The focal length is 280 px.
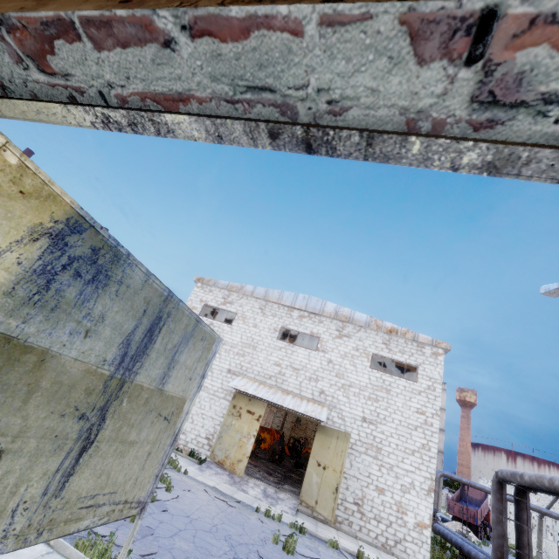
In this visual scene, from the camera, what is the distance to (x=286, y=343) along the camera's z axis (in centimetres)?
1947

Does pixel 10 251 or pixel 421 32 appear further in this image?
pixel 10 251

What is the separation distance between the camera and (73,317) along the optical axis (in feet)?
5.50

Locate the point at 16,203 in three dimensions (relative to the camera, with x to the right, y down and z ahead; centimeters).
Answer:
(-124, -36, 132)

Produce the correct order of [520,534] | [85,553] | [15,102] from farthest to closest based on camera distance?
[520,534] → [85,553] → [15,102]

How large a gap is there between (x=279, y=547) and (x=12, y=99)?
12331 mm

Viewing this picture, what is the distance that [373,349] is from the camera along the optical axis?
18578 mm

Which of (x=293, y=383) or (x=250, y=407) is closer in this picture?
(x=250, y=407)

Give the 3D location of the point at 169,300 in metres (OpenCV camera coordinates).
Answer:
(-0.96, 0.18, 2.42)

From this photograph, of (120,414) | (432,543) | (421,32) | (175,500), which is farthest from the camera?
(432,543)

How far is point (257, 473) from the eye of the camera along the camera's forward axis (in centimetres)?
1750

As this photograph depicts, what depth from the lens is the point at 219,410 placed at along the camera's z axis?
17.8 metres

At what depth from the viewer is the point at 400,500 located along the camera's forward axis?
47.9ft

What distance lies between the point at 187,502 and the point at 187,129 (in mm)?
12675

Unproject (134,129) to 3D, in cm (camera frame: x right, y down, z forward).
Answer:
(-49, -51, 95)

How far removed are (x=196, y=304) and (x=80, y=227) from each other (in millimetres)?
21080

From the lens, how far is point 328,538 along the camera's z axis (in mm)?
12125

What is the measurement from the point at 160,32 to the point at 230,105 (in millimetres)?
215

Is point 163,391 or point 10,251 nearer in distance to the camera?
point 10,251

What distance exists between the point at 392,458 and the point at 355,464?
2.10 meters

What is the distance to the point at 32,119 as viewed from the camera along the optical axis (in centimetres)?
108

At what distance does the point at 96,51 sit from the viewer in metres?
0.78

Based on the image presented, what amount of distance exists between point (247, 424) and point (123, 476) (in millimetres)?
15635
